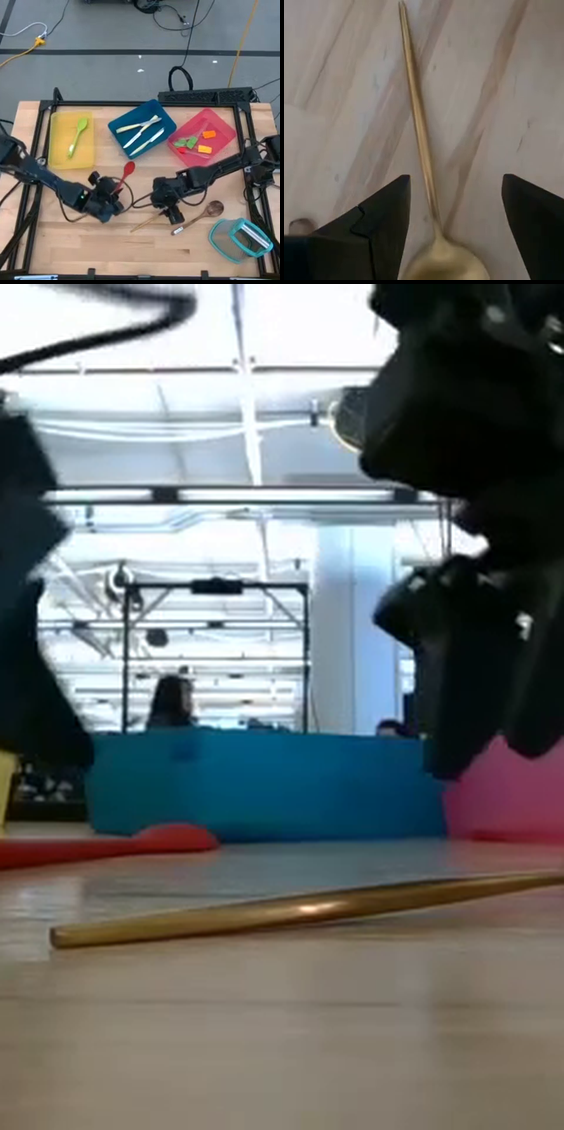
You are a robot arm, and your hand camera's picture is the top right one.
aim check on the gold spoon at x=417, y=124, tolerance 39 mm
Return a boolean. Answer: true
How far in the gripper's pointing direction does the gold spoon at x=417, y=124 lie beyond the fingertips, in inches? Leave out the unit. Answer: 2.2
